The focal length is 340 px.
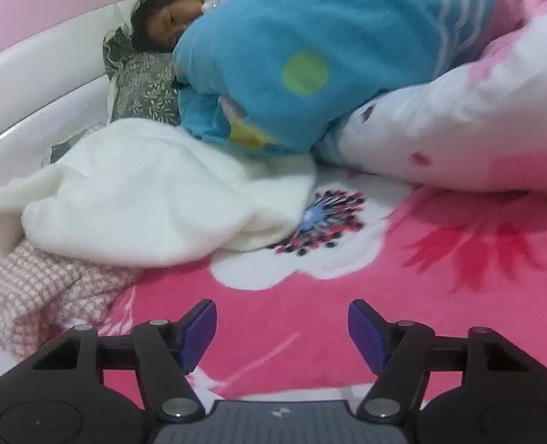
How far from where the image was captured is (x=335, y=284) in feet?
1.02

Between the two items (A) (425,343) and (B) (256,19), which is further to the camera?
(B) (256,19)

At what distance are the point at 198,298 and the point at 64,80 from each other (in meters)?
0.76

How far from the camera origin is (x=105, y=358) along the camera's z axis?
80mm

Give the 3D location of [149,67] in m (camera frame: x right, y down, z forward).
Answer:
(-0.306, -0.384, 0.753)

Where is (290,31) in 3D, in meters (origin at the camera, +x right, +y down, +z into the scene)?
(0.018, -0.219, 0.352)

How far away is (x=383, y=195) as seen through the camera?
40.3 cm

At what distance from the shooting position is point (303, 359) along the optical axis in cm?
25.2

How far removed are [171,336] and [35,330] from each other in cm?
32.2

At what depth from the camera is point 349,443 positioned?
0.05 metres

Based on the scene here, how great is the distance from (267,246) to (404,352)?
0.31 m

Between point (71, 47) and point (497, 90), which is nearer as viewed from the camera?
point (497, 90)

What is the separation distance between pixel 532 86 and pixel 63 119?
91.9 cm

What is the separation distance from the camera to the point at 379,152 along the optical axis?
0.36 meters

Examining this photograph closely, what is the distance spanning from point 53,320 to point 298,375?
0.29m

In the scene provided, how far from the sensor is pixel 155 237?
0.38 m

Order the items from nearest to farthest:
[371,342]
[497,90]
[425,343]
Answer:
[425,343] → [371,342] → [497,90]

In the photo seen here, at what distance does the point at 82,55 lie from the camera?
0.76 meters

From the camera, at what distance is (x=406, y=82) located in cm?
36.8

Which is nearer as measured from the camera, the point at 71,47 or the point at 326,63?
the point at 326,63

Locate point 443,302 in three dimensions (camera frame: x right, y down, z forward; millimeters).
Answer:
(142, 66, 259)

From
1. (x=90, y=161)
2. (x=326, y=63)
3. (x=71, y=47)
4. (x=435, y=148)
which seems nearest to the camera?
(x=435, y=148)

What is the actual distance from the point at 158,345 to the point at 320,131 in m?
0.38
